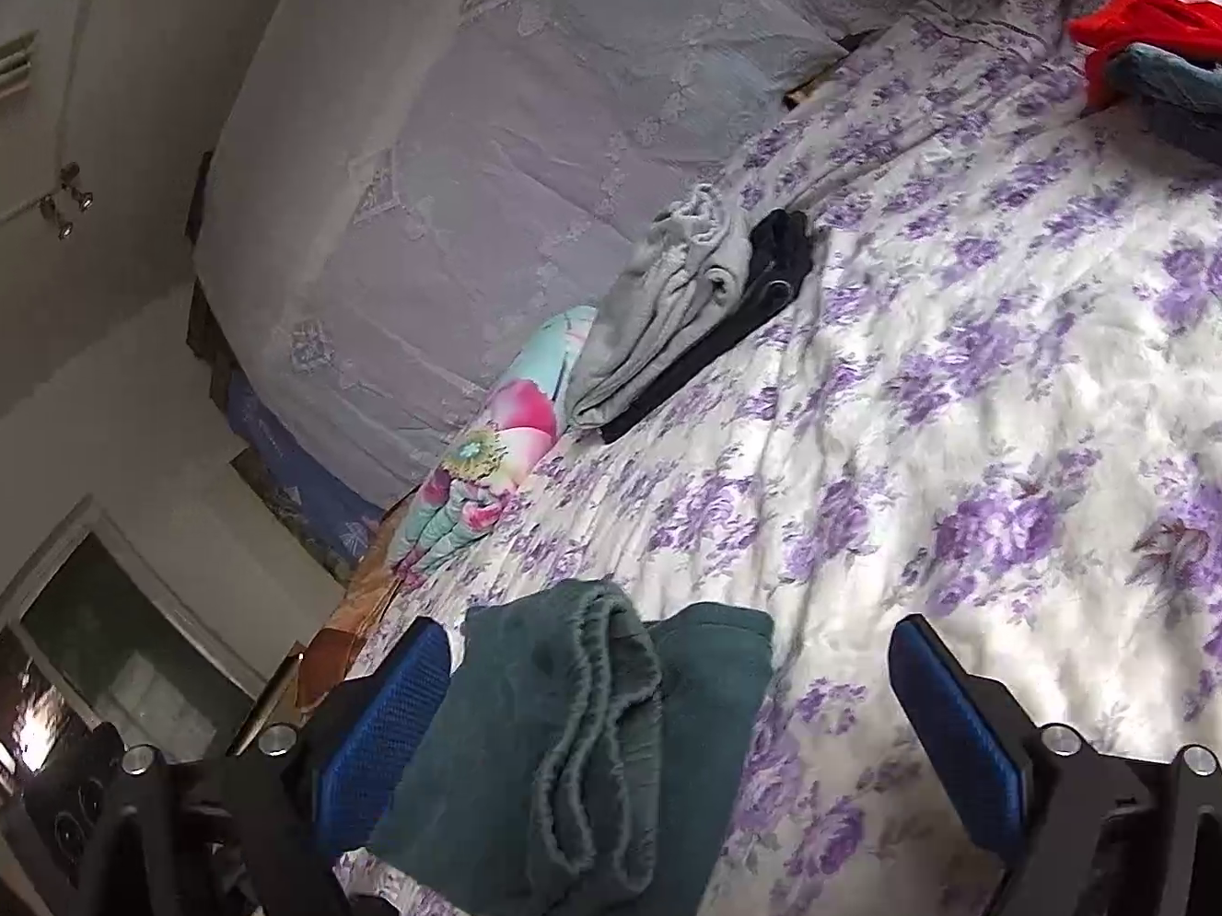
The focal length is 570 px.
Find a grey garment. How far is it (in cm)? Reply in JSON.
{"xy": [680, 284], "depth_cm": 49.4}
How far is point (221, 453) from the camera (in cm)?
164.3
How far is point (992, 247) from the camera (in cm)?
24.3
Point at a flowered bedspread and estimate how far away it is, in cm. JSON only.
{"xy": [1079, 388], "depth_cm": 13.8}
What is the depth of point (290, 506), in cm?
174.5
